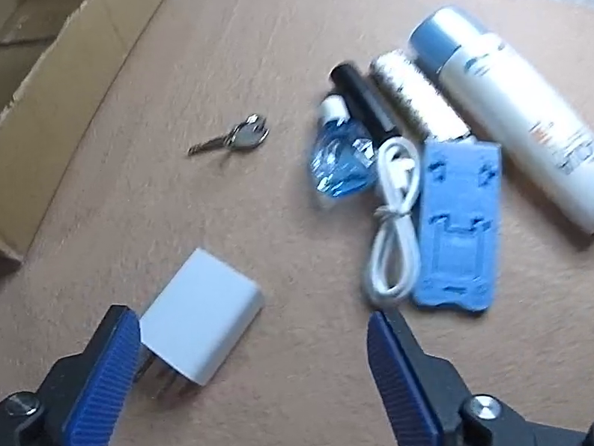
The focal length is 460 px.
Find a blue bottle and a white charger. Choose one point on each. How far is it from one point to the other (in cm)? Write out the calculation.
Blue bottle: pixel (336, 161), depth: about 21.7 cm
White charger: pixel (201, 323), depth: about 17.7 cm
Gap across the image: about 9.0 cm
Depth gap = 21.7 - 17.7 = 4.0 cm
Total distance = sqrt(gap across the image^2 + depth gap^2) = sqrt(9.0^2 + 4.0^2) = 9.8 cm
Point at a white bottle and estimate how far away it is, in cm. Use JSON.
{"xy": [520, 116], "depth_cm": 19.6}
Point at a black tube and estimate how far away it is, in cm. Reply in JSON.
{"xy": [362, 97], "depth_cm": 23.0}
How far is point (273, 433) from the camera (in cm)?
17.1
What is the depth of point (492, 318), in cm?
17.7
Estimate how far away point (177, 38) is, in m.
0.303
